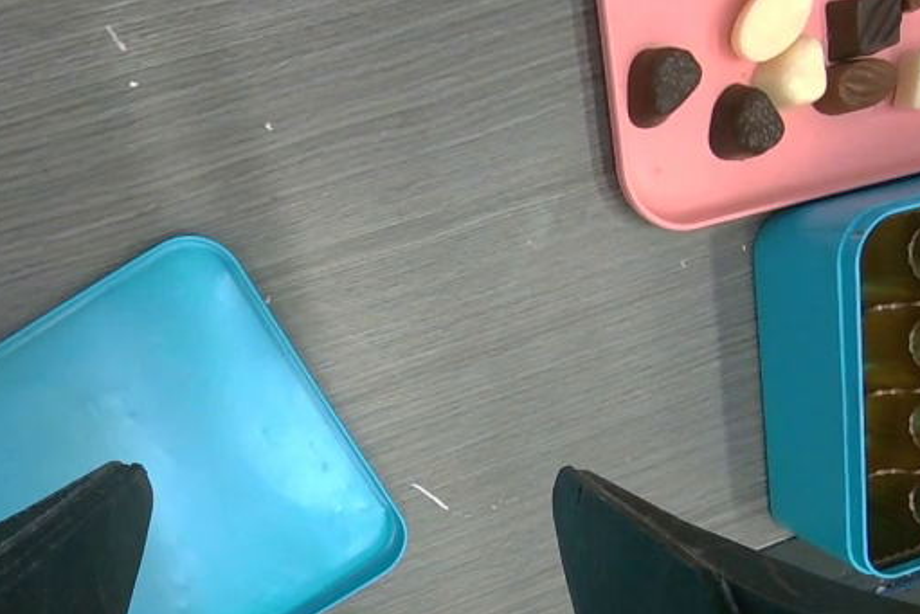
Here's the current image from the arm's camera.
Prompt: Is the gripper more to the left than the pink tray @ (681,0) is?
Response: Yes

Prompt: Is the chocolate @ (665,72) left or right of the robot hand? Answer in a sentence.
Response: To center on the chocolate @ (665,72), the arm must translate right.

Prompt: What's the range from the camera to the pink tray in centimetres? A rough figure will do. Answer in a sentence.
Response: From the lens, the pink tray is about 31 cm away.

Prompt: How far ahead, along the approach direction, is the chocolate @ (665,72) from the gripper fingers in centimetres? A rough figure will do. Answer in a sentence.
Response: Depth-wise, along the approach, the chocolate @ (665,72) lies in front of the fingers by 22 cm.

